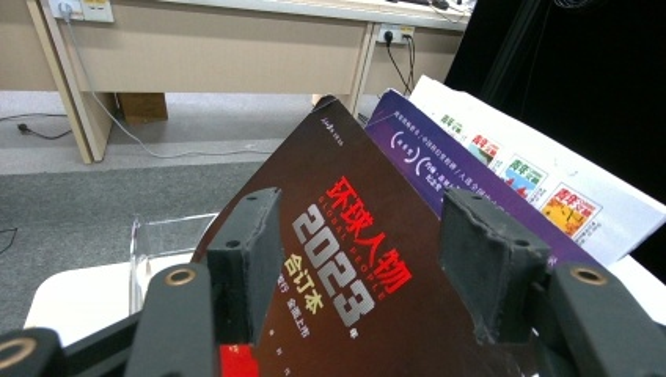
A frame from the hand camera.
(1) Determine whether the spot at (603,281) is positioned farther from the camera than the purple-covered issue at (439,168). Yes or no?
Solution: no
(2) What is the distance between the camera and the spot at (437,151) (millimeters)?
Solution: 228 millimeters
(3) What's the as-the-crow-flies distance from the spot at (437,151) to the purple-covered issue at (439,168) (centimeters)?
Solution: 1.3 centimeters
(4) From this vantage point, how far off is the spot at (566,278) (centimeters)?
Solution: 6.4 centimeters
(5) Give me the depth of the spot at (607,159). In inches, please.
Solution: 44.9 inches
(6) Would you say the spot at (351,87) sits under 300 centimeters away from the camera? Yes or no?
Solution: yes
